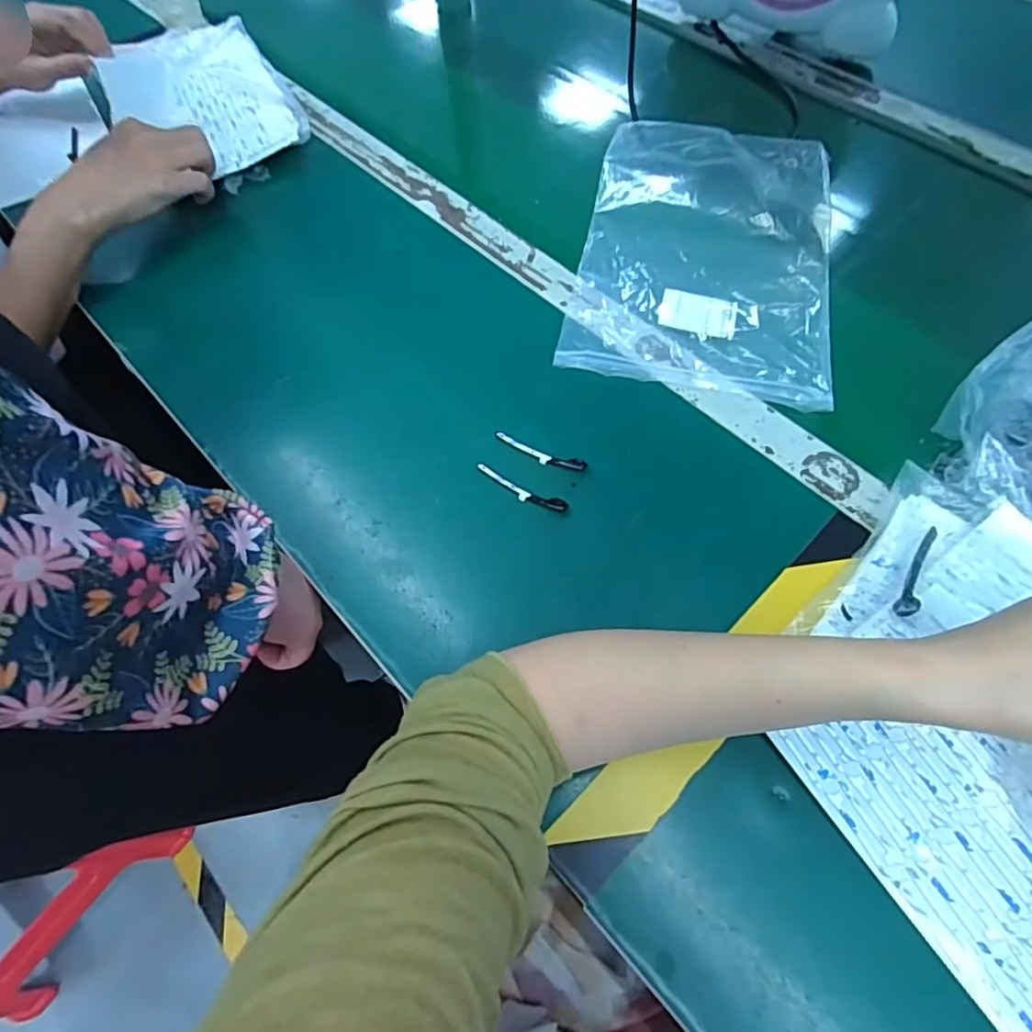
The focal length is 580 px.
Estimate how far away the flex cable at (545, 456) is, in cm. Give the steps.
Edge pixels: (495, 438), (587, 469)
Actual size ≈ 7.2 cm
Size in the image = √((587 - 495)² + (469 - 438)²) = 97 px
Depth = focal length · actual size / size in the image = 580 · 7.2 / 97 = 43.1 cm
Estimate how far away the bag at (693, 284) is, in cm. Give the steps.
Edge pixels: (693, 124), (693, 386)
Actual size ≈ 23.8 cm
Size in the image = 386 - 124 = 262 px
Depth = focal length · actual size / size in the image = 580 · 23.8 / 262 = 52.7 cm
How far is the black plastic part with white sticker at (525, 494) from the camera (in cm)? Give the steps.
Edge pixels: (477, 469), (568, 510)
Actual size ≈ 7.3 cm
Size in the image = √((568 - 477)² + (510 - 469)²) = 100 px
Depth = focal length · actual size / size in the image = 580 · 7.3 / 100 = 42.3 cm
